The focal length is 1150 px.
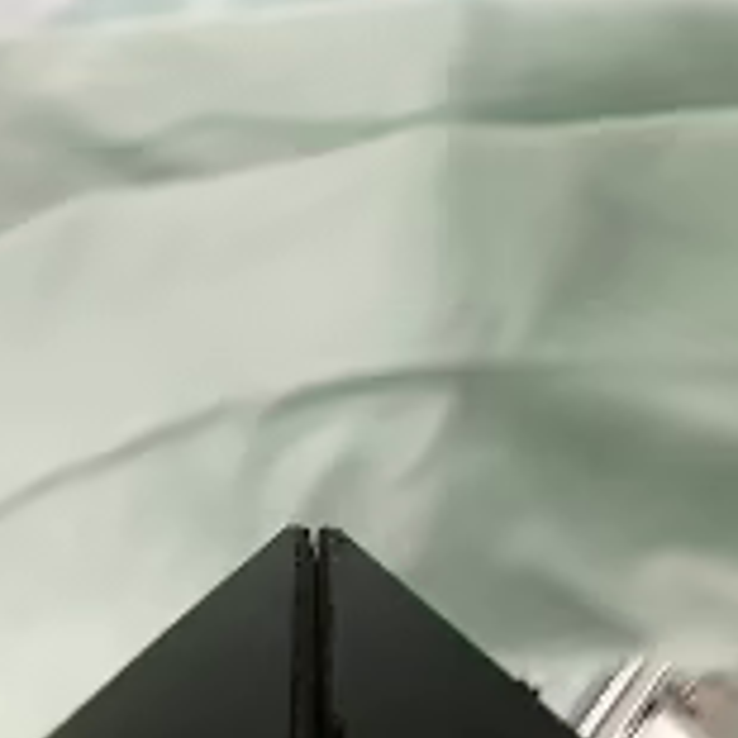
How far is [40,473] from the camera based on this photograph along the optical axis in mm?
241

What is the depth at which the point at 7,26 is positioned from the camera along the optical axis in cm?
20.6

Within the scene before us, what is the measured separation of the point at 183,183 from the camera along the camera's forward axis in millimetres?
245

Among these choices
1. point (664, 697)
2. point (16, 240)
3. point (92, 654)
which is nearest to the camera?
point (16, 240)

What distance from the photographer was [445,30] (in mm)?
286

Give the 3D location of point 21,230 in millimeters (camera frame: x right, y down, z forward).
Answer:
(-68, -27, 222)

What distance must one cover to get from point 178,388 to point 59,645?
0.065 meters

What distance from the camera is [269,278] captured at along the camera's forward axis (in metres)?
0.269

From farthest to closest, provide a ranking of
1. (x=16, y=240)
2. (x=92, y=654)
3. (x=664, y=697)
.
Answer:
1. (x=664, y=697)
2. (x=92, y=654)
3. (x=16, y=240)

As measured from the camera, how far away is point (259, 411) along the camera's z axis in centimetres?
27.9

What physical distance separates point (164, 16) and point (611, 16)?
0.479 feet

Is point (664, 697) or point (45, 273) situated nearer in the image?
point (45, 273)

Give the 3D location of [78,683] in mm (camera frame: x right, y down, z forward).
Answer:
(-68, 74, 264)

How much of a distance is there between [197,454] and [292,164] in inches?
2.82

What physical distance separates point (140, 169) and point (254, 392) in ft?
0.213

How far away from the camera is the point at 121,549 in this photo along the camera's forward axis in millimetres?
262

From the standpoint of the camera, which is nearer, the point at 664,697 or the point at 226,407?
the point at 226,407

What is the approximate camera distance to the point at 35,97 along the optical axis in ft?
0.707

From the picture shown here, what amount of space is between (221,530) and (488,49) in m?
0.141

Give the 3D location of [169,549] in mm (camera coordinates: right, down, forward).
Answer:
(-48, 43, 272)

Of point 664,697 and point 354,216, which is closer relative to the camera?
point 354,216

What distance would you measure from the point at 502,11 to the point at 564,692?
238 mm

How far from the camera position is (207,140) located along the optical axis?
9.68 inches
